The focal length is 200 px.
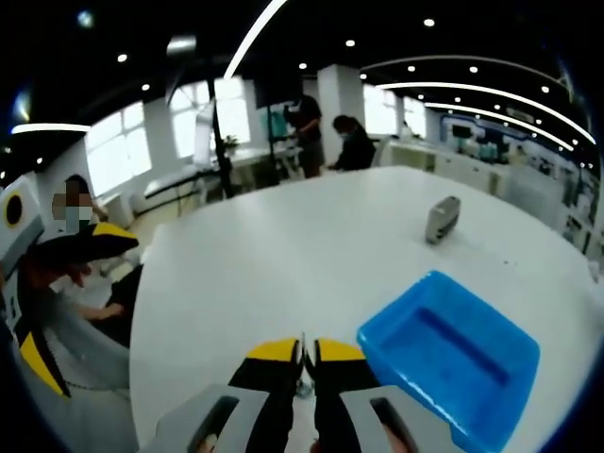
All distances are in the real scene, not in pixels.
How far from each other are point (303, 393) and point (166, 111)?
4.182 meters

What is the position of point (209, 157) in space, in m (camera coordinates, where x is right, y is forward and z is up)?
(-0.310, 0.551, 0.263)

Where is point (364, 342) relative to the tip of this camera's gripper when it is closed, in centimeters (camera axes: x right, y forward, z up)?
(4.0, 0.4, -1.5)

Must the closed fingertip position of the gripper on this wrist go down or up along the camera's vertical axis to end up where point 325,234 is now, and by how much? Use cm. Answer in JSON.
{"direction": "up", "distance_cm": 6.9}

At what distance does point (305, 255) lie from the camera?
0.325 meters

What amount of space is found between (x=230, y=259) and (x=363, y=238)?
0.793 feet

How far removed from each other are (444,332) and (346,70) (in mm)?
4061

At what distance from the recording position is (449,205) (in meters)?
0.302

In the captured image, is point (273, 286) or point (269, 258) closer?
point (273, 286)

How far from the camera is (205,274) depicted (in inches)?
11.68

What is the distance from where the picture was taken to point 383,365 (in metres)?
0.117

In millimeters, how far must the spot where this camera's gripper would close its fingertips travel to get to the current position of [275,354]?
47

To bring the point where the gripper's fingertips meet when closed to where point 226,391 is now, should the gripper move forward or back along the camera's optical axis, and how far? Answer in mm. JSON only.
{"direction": "back", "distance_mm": 77}

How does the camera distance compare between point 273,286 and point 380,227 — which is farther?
point 380,227

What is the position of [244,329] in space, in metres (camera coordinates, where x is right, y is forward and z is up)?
(-0.069, 0.205, -0.105)

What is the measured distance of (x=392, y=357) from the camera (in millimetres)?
157

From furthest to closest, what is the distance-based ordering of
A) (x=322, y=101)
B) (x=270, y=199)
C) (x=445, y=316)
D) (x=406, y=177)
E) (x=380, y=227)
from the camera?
(x=322, y=101) → (x=406, y=177) → (x=270, y=199) → (x=380, y=227) → (x=445, y=316)

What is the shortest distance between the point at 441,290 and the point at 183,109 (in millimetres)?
4100

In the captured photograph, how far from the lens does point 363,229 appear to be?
381 mm

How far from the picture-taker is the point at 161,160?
9.042ft

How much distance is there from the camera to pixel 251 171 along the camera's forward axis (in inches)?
93.83

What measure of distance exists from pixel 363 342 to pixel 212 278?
24.5 centimetres

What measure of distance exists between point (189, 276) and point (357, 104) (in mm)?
4017

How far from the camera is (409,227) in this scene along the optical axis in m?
0.373

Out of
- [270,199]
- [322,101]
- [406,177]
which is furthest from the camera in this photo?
[322,101]

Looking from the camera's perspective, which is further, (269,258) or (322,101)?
(322,101)

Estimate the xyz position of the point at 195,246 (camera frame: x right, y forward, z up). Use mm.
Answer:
(-232, 377, -18)
